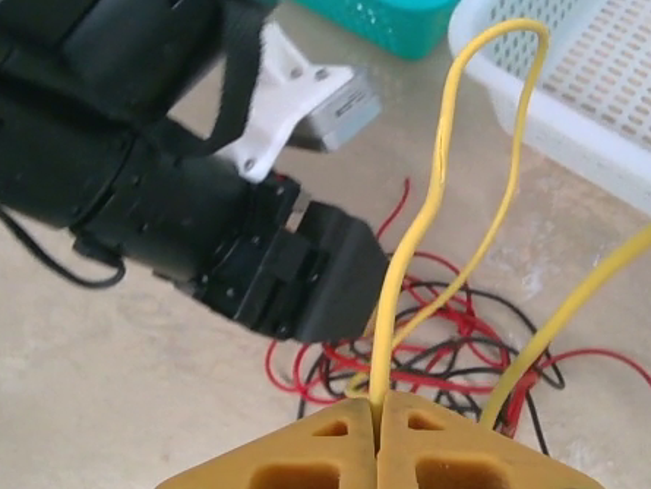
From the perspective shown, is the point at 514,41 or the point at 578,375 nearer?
the point at 578,375

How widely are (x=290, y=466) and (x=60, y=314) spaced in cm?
37.6

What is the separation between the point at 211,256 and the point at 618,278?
0.262 m

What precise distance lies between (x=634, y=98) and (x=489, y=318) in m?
0.194

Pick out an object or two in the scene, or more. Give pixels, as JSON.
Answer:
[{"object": "yellow cable", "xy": [416, 249]}]

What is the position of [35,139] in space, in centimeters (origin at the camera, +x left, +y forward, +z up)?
(8.8, 18.1, 3.2)

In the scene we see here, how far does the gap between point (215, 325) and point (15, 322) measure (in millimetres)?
140

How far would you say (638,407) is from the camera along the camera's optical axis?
0.329m

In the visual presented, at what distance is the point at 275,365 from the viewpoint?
14.67 inches

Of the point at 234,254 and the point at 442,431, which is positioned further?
the point at 234,254

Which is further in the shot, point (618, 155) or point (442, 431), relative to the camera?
point (618, 155)

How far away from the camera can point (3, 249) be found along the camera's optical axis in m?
0.432

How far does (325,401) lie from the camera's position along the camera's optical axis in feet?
1.175

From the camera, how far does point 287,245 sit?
234 millimetres

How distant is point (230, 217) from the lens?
0.239m

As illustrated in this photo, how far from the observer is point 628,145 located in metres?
0.276

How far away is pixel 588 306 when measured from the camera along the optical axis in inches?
13.90

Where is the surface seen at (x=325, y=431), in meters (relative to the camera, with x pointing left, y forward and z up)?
(0.000, 0.082, -0.026)
